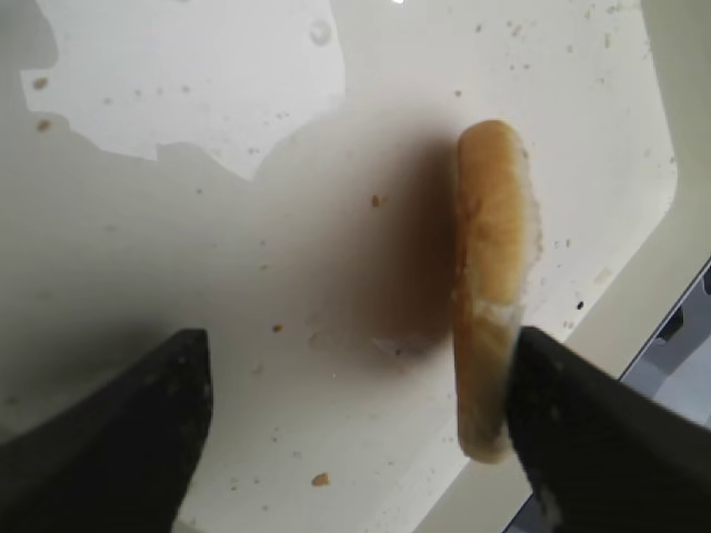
Depth of point 503,180 from the viewer? (Unit: meters) Answer: Approx. 0.121 m.
Camera-to-point 549,275 range? (Unit: meters) Answer: Approx. 0.218 m.
Is point 146,137 located more distant from the camera compared to point 218,323? Reply YES or NO. Answer: NO.
nearer the camera? point 353,315 or point 183,269 Answer: Point 183,269.
